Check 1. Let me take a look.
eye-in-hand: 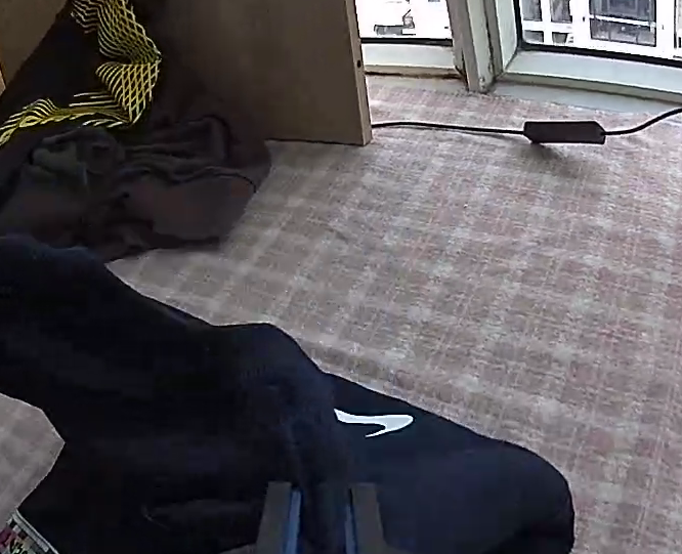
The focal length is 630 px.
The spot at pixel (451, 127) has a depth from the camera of 54.7 centimetres.
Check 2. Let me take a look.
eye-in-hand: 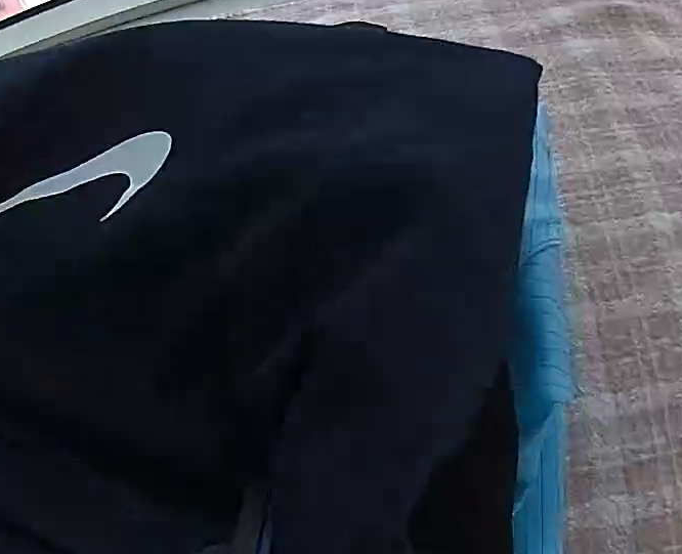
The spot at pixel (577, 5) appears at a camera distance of 34.1 centimetres.
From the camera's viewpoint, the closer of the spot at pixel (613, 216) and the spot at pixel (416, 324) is the spot at pixel (416, 324).
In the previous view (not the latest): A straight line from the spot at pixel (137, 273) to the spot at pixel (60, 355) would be 27.8 centimetres long.
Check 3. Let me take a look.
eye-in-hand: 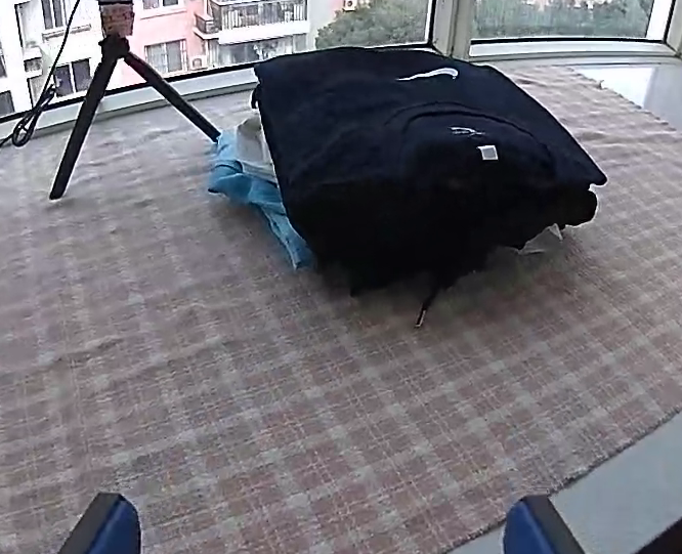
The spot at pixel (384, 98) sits 56.3 centimetres from the camera.
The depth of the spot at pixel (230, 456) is 40.3 centimetres.
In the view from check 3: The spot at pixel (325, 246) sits 51.2 centimetres from the camera.
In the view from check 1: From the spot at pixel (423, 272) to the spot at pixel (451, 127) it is 18.7 centimetres.
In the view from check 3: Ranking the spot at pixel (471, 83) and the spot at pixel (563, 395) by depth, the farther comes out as the spot at pixel (471, 83).
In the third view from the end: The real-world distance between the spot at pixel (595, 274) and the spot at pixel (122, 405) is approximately 30.2 centimetres.
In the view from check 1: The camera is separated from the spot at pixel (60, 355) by 22.3 centimetres.
